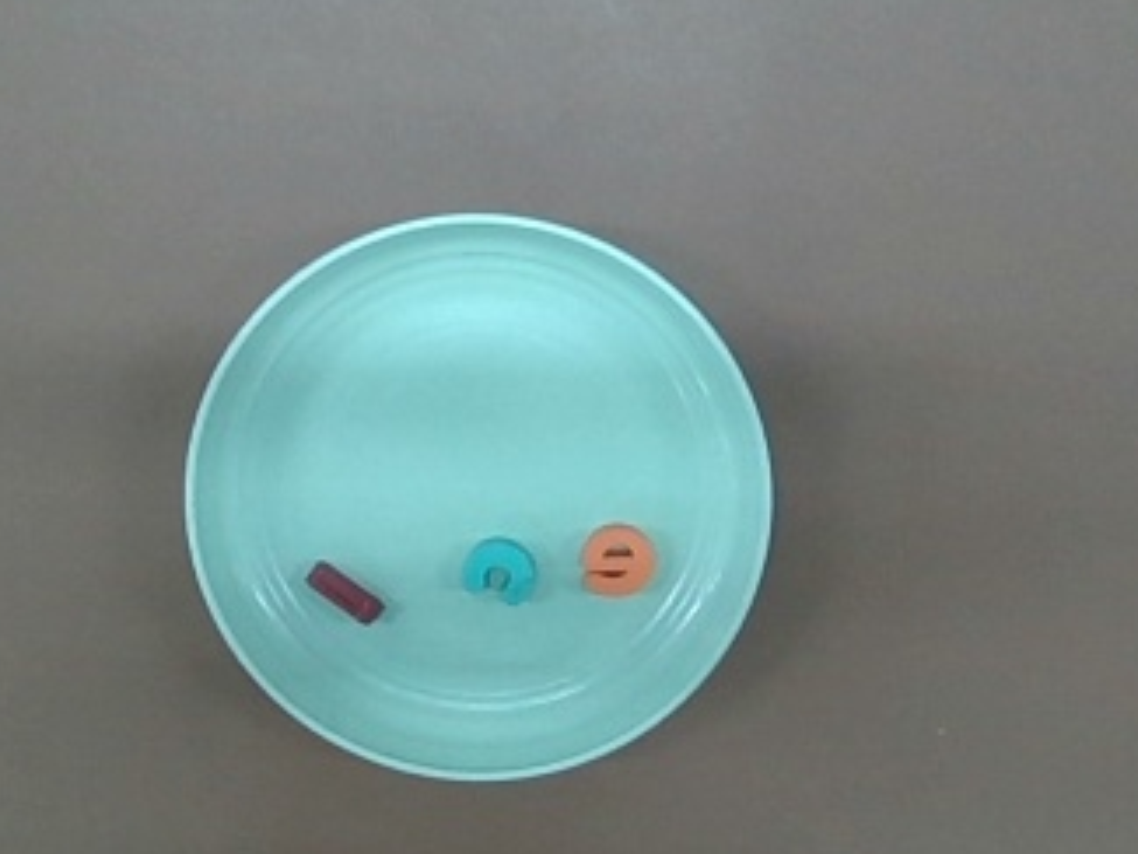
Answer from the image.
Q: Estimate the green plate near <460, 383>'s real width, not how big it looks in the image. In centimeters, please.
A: 19.6 cm
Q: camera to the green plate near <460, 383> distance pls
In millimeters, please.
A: 470 mm
